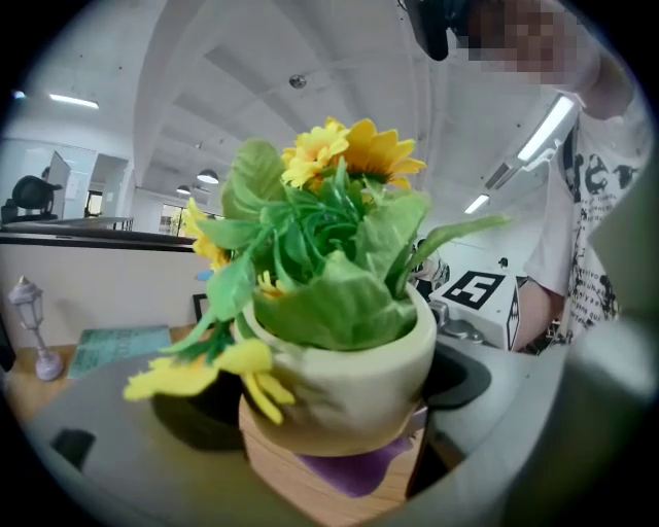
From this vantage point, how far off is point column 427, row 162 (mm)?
Roughly 2583mm from the viewpoint.
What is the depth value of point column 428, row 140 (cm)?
Approximately 203.8cm.
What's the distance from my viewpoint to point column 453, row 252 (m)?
Depth: 4.148m.
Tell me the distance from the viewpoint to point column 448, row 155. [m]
Estimated at 2.321m.
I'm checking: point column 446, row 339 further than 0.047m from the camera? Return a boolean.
true
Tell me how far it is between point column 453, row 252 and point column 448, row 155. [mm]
Somewhere around 3021mm.
